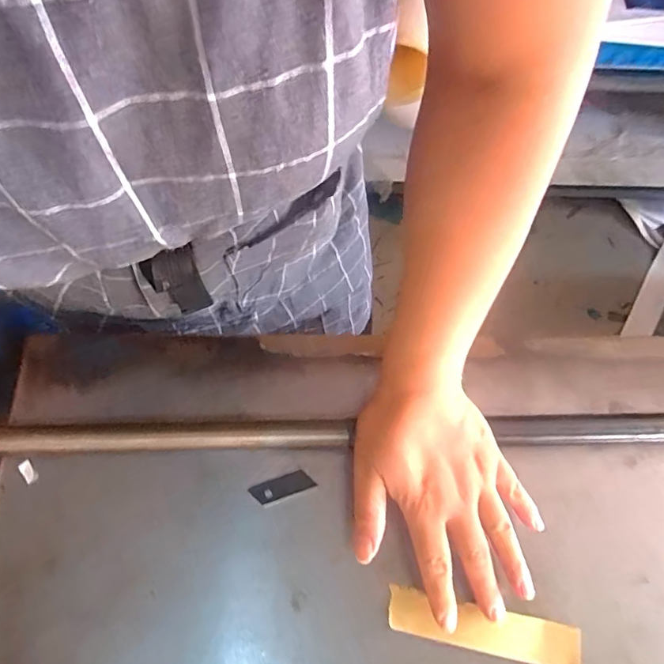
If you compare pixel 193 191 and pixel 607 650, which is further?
pixel 607 650

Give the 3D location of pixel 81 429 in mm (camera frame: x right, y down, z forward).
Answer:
(-183, 71, 339)

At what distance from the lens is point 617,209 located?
5.150 ft

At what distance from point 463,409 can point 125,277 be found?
25.0 cm

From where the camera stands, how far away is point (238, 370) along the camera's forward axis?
0.376m

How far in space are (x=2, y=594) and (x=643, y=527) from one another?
0.456 meters

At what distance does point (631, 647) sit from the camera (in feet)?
1.086

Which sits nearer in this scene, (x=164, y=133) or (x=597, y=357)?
(x=164, y=133)

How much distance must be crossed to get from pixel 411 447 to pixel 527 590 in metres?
0.125

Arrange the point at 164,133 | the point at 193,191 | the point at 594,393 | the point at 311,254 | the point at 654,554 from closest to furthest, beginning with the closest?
the point at 164,133 → the point at 193,191 → the point at 654,554 → the point at 594,393 → the point at 311,254

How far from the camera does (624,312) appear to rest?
1469 millimetres

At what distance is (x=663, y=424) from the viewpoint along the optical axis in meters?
0.374

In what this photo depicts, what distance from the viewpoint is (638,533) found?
36.0cm

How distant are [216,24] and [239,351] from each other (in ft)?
0.902

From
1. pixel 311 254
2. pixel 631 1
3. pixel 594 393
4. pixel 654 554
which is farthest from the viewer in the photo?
pixel 631 1

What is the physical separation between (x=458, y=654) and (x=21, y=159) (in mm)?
379

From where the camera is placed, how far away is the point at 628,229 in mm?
1542

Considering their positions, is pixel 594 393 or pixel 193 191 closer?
pixel 193 191

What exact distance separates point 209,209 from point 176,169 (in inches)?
1.09

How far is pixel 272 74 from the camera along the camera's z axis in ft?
0.484

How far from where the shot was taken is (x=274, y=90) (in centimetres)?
15.2

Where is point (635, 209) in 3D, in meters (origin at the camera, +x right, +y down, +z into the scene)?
(0.956, -0.387, 1.538)

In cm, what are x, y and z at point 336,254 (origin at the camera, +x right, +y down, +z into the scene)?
(0.4, -8.3, 51.4)
